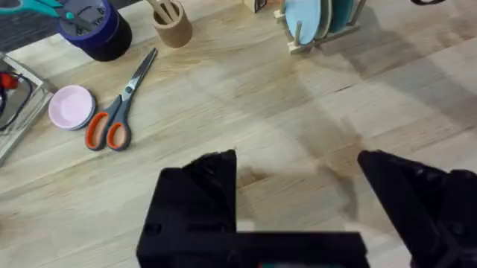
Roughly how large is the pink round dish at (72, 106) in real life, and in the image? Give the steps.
Physical size ≈ 8.0 cm
Edges: (58, 126), (86, 88)
Size in the image = sqrt((86 - 58)^2 + (126 - 88)^2) = 47 px
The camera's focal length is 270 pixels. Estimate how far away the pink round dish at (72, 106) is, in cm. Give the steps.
Distance from the camera = focal length * physical size / size in the image = 270 * 8.0 / 47 = 46.0 cm
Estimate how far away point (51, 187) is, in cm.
46.0
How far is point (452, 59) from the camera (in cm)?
44.5
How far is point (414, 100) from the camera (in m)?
0.43
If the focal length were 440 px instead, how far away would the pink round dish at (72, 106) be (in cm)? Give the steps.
Distance from the camera = focal length * physical size / size in the image = 440 * 8.0 / 47 = 74.9 cm
